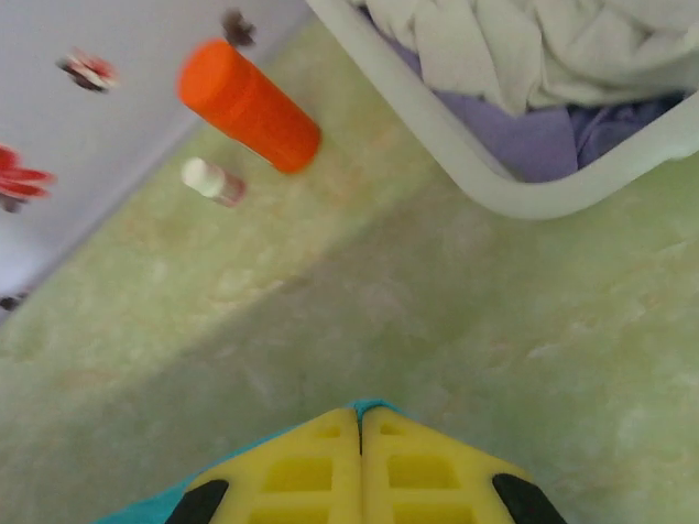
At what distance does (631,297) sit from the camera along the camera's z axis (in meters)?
0.228

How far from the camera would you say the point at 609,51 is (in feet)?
0.741

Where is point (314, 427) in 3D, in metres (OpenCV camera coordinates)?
(-0.007, 0.032, 0.081)

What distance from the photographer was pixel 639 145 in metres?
0.151

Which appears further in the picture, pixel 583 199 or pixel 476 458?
pixel 583 199

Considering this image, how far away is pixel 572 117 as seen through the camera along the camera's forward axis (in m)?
0.241

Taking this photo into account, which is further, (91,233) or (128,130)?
(91,233)

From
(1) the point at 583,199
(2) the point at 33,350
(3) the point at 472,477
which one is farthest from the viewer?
(2) the point at 33,350

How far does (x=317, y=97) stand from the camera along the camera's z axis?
382 mm

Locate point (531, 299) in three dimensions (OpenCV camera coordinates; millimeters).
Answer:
(107, 23, 252)

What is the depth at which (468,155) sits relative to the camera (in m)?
0.178

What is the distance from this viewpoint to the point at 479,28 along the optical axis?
26.5cm

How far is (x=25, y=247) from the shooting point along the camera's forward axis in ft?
1.727

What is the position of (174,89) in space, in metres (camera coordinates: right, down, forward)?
(-0.185, -0.182, 0.451)

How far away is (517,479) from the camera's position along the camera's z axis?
6.2 cm

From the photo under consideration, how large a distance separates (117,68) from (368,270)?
32.3 cm

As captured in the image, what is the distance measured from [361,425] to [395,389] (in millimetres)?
205

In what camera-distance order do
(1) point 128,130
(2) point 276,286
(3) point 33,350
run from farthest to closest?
(3) point 33,350
(1) point 128,130
(2) point 276,286

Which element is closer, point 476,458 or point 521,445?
point 476,458

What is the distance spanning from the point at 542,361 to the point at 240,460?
21.5 centimetres

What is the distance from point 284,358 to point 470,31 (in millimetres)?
258

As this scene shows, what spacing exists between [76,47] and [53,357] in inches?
12.93

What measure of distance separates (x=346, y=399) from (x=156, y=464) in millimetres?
193
